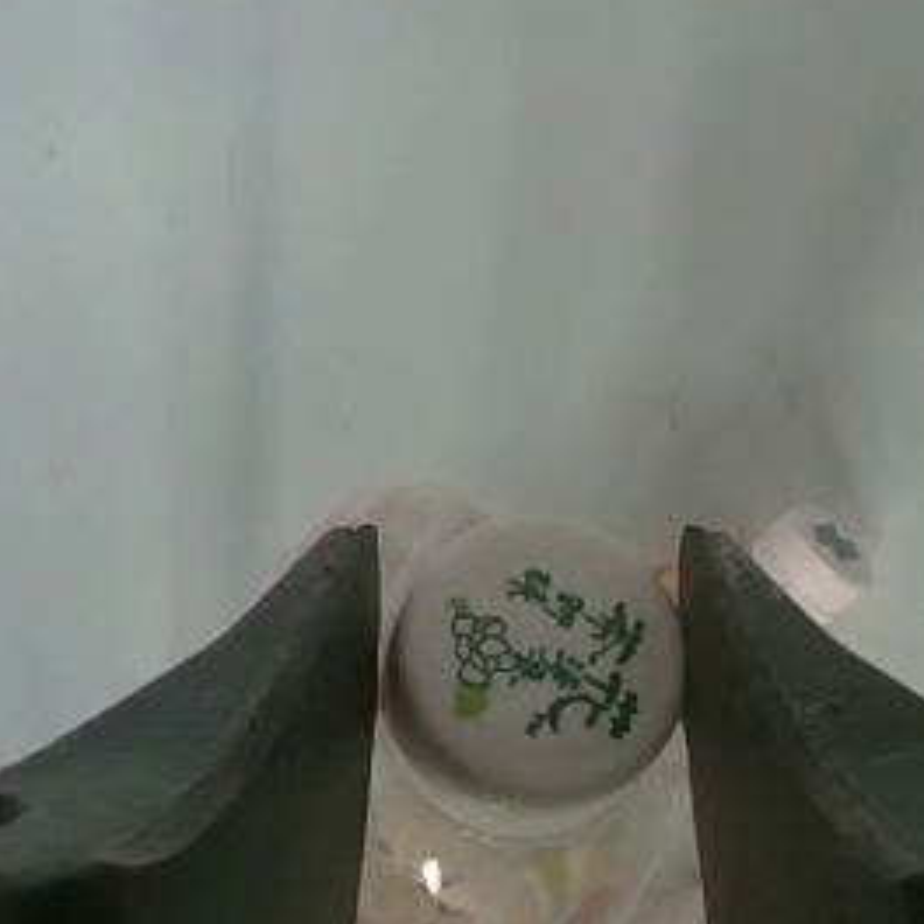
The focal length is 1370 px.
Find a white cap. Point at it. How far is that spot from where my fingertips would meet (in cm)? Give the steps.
Where the fingertips would meet: pixel (529, 566), depth ≈ 14.9 cm
White cap: pixel (810, 551), depth ≈ 36.9 cm
Forward = object depth - fingertip depth = 36.9 - 14.9 = 22.0 cm
Right of the fingertips ≈ 7.4 cm
Down from the fingertips ≈ 2.1 cm
Distance = sqrt(forward^2 + right^2 + down^2) = sqrt(22.0^2 + 7.4^2 + 2.1^2) = 23.3 cm
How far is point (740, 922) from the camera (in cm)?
10.9
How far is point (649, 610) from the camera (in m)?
0.13
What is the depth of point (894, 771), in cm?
8.3
